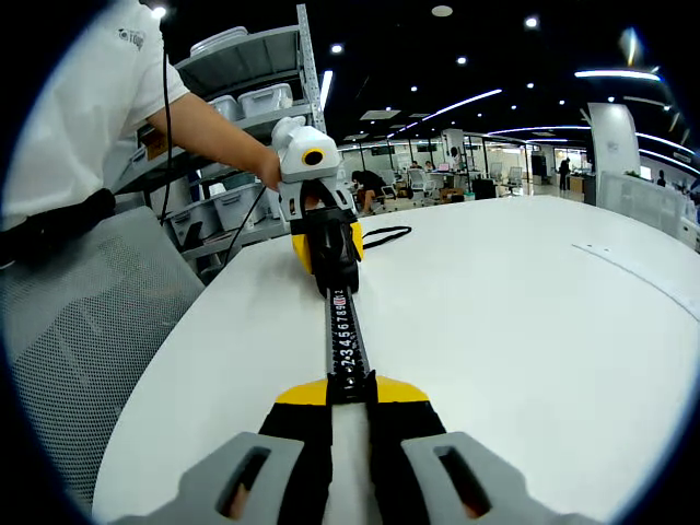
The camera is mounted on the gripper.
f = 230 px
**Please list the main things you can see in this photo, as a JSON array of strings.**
["white table", "tape measure", "gripper jaws", "handheld white device", "person's arm", "mesh chair back", "metal shelves", "plastic storage bins", "office chairs", "ceiling lights"]

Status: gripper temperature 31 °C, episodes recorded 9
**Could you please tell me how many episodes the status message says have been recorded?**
The status message says 9 episodes have been recorded.

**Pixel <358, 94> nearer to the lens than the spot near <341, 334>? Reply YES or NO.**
NO

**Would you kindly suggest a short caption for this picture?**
Stretching a tape measure between two grippers

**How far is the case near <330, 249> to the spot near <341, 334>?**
0.087 meters

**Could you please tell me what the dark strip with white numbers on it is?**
It is the extended strip of a tape measure.

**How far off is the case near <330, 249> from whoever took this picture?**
0.217 meters

